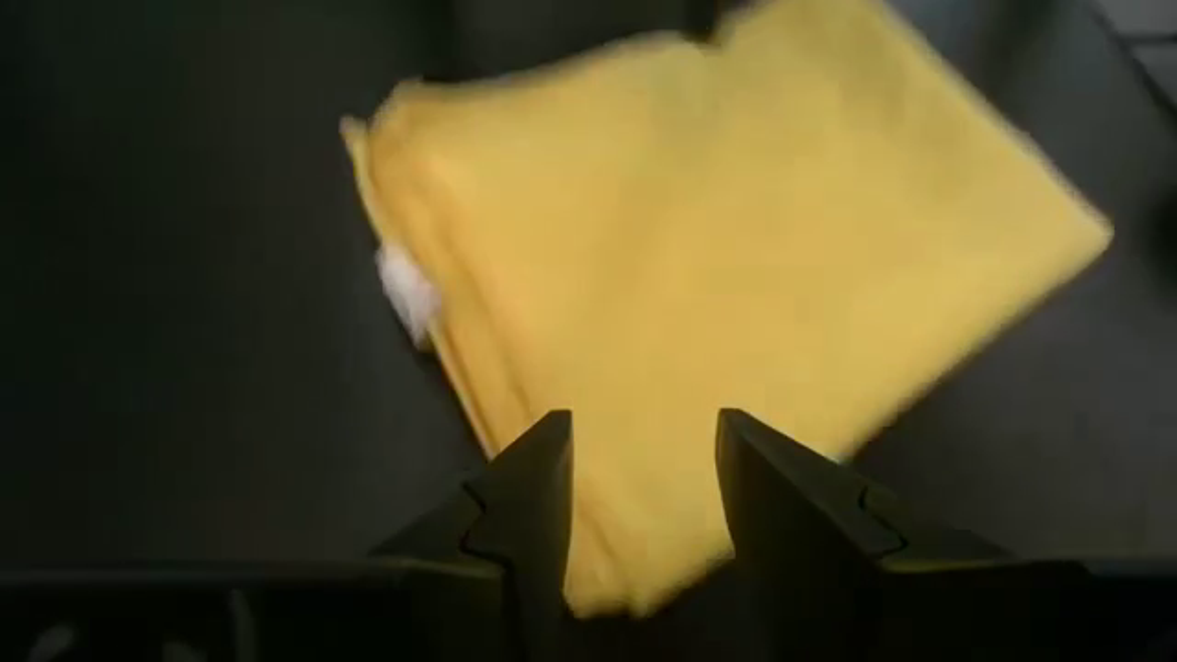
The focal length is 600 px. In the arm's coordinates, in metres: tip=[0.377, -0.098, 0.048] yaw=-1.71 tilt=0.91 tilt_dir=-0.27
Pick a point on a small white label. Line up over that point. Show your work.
Small white label: pixel (411, 291)
Where the gripper would land: (608, 503)
Offset right in the image ≈ -0.054 m
Offset up in the image ≈ 0.053 m
Image right, in the arm's axes = (cos(yaw), sin(yaw)) = (cos(-1.71), sin(-1.71)) = (-0.139, -0.990)
Image up, in the arm's axes = (-sin(yaw), cos(yaw)) = (0.990, -0.139)
Move = offset right * image right + offset up * image up = -0.054 * (-0.139, -0.990) + 0.053 * (0.990, -0.139) = (0.060, 0.046) m
New position = tip + move = (0.377, -0.098) + (0.060, 0.046) = (0.437, -0.052) m
Length of the move = sqrt(0.060^2 + 0.046^2) = 0.076 m
Lined up already (within 0.02 m)? 0.076 >= 0.02, so no
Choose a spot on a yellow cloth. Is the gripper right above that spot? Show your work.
Yellow cloth: pixel (738, 223)
Where the gripper would land: (608, 503)
Offset right in the image ≈ 0.042 m
Offset up in the image ≈ 0.090 m
Image right, in the arm's axes = (cos(yaw), sin(yaw)) = (cos(-1.71), sin(-1.71)) = (-0.139, -0.990)
Image up, in the arm's axes = (-sin(yaw), cos(yaw)) = (0.990, -0.139)
Move = offset right * image right + offset up * image up = 0.042 * (-0.139, -0.990) + 0.090 * (0.990, -0.139) = (0.083, -0.054) m
New position = tip + move = (0.377, -0.098) + (0.083, -0.054) = (0.460, -0.152) m
Length of the move = sqrt(0.083^2 + (-0.054)^2) = 0.099 m
Lined up (within 0.02 m)? 0.099 >= 0.02, so no
